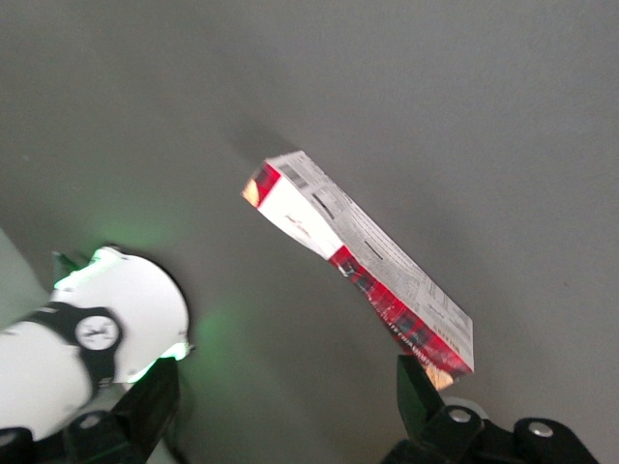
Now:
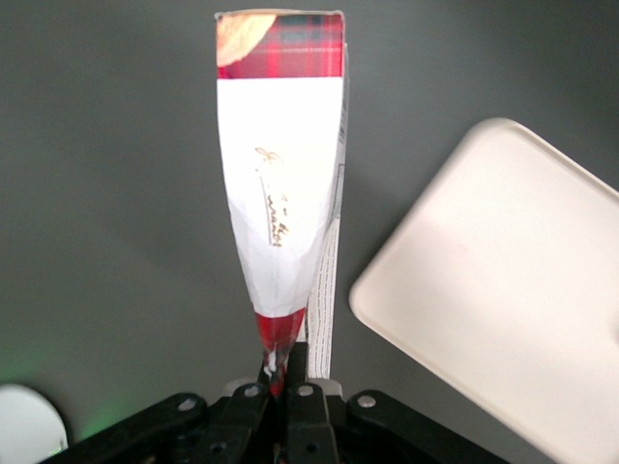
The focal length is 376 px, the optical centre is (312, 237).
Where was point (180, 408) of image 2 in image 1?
on the gripper
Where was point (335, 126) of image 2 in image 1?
moved
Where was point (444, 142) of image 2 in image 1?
out of view
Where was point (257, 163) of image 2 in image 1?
moved
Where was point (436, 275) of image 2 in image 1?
out of view
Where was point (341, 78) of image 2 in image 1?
moved
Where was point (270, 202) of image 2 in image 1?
moved
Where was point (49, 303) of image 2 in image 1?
[211, 175]
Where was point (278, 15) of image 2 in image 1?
moved
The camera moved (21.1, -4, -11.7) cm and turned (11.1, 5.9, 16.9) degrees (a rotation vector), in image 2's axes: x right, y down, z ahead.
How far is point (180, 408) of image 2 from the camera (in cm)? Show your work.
Same point in image 1: it moves with the camera, so can't triangulate
Depth by eye ≈ 10.5 cm
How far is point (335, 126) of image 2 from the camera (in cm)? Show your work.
Same point in image 1: it moved, so can't triangulate
Depth by eye ≈ 10.0 cm
